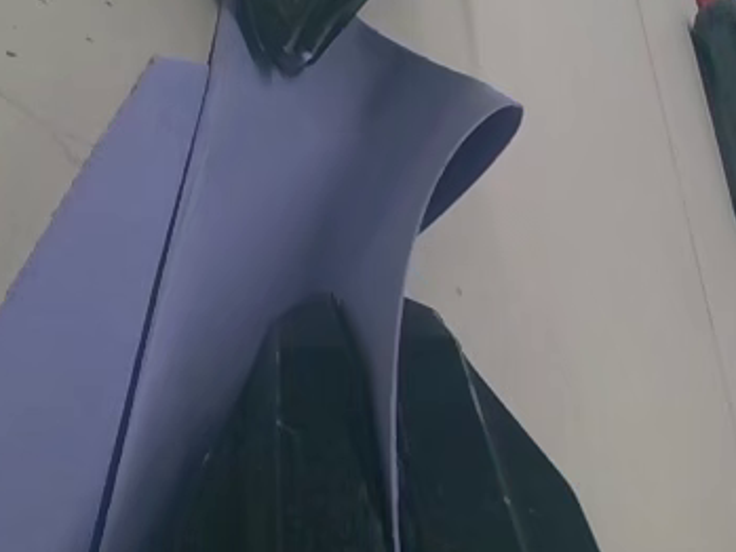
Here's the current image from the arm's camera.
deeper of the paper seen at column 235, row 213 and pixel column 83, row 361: The paper seen at column 235, row 213
